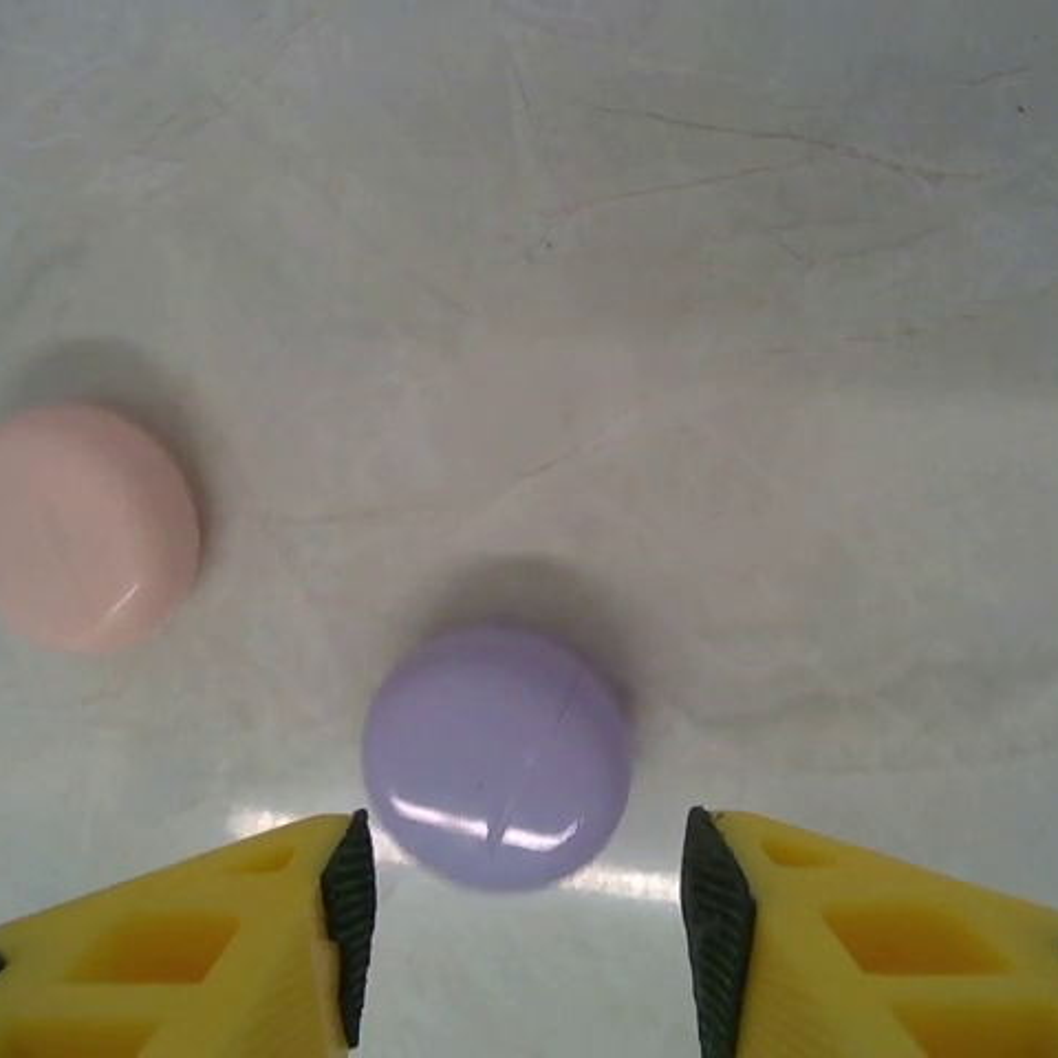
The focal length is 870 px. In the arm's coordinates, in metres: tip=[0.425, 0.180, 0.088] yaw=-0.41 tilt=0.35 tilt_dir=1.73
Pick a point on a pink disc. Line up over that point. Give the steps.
Pink disc: at (78, 523)
Spot straight below the gripper: (588, 684)
Error right in the image ≈ -0.092 m
Error up in the image ≈ 0.026 m
Image right, in the arm's axes = (cos(yaw), sin(yaw)) = (cos(-0.41), sin(-0.41)) = (0.917, -0.399)
Image up, in the arm's axes = (-sin(yaw), cos(yaw)) = (0.399, 0.917)
Move = error right · image right + error up · image up = -0.092 · (0.917, -0.399) + 0.026 · (0.399, 0.917) = (-0.074, 0.061) m
Goal = tip + move = (0.425, 0.180) + (-0.074, 0.061) = (0.351, 0.241) m
Distance to move = √((-0.074)² + 0.061²) = 0.096 m
Lined up before the move (within 0.02 m)? 0.096 ≥ 0.02, so no
